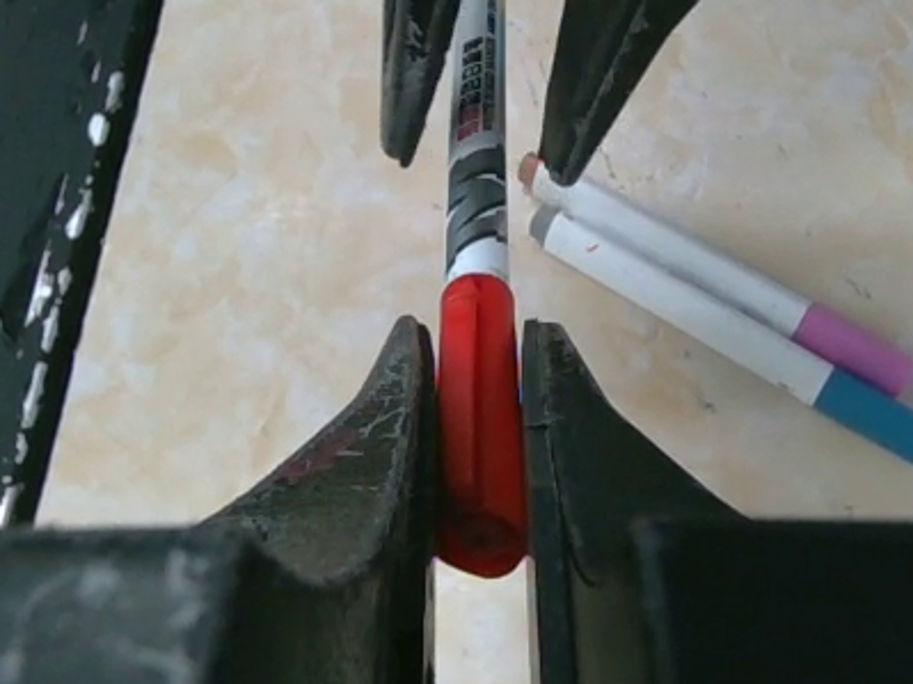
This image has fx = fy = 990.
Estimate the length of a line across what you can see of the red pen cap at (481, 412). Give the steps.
Physical span ≈ 4.1 cm
Edge pixels: (480, 275), (484, 575)
Span in the image = √((484 - 480)² + (575 - 275)²) = 300 px
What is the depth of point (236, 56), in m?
0.339
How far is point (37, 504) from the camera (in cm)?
27.8
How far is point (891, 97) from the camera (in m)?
0.298
